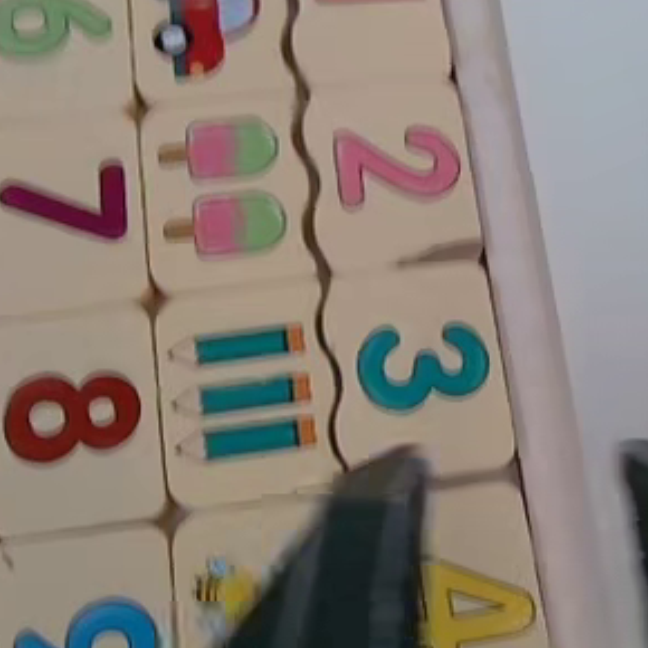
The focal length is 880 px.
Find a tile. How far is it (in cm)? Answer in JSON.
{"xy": [65, 383], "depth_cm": 13.7}
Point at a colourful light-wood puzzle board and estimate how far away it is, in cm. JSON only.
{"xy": [150, 271], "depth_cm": 14.1}
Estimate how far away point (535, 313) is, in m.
0.143
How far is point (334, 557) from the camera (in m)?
0.077
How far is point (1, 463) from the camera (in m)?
0.134
